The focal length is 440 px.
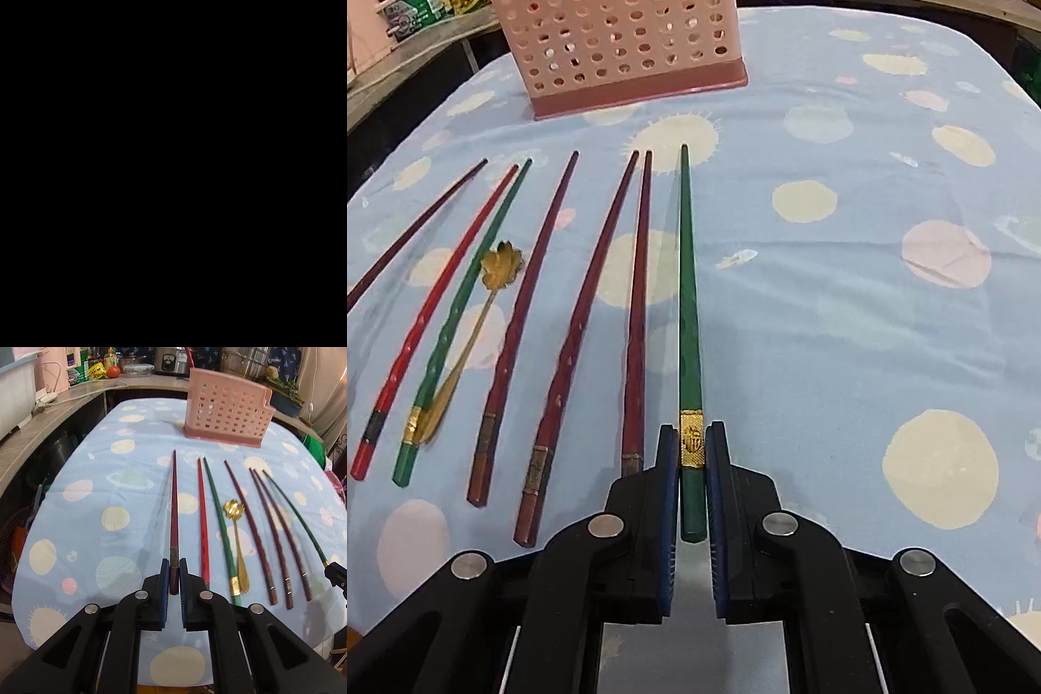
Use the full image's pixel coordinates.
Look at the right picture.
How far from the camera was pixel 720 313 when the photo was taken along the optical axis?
193 millimetres

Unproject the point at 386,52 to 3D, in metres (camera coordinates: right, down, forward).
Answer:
(-0.565, -0.533, 0.524)

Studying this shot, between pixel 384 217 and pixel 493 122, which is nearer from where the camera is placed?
pixel 384 217

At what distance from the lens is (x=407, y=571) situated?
0.145 meters

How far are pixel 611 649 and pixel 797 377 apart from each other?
124 millimetres

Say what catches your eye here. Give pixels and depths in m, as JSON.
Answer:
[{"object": "green chopstick", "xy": [689, 307], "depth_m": 0.173}, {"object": "pink perforated utensil holder", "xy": [620, 29], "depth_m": 0.264}]

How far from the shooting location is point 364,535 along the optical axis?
0.156 metres

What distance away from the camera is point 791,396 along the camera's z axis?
0.167 meters

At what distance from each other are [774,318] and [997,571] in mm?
139

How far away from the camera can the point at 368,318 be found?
0.234 m

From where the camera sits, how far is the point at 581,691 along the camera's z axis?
42 mm

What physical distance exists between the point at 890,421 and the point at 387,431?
23.3 cm

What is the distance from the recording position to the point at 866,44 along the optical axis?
13.69 inches

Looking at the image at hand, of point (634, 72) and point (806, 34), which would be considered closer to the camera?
point (634, 72)

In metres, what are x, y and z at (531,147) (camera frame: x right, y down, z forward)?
(-0.128, -0.156, 0.306)

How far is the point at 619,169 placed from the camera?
0.266 meters

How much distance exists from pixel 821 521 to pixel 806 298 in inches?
3.74

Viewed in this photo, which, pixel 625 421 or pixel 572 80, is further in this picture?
pixel 572 80
